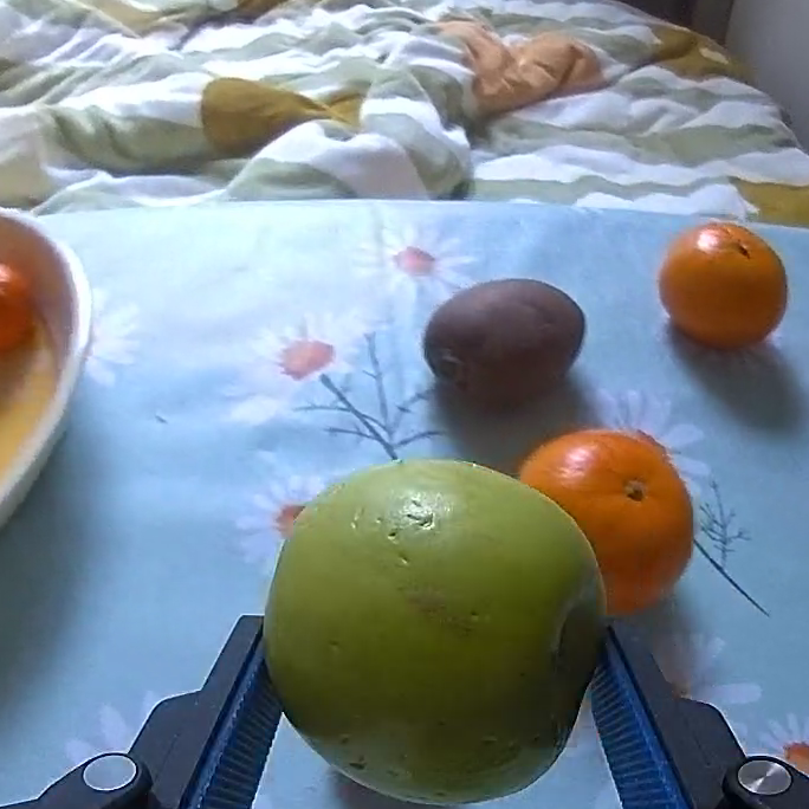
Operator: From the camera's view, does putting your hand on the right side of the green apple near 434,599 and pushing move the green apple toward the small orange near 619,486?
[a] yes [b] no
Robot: [b] no
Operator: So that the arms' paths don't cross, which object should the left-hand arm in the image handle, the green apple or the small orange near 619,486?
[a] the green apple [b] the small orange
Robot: [a] the green apple
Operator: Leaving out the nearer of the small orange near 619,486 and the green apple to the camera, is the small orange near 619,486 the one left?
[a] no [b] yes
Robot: [b] yes
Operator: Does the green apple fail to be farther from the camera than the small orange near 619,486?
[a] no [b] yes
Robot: [b] yes
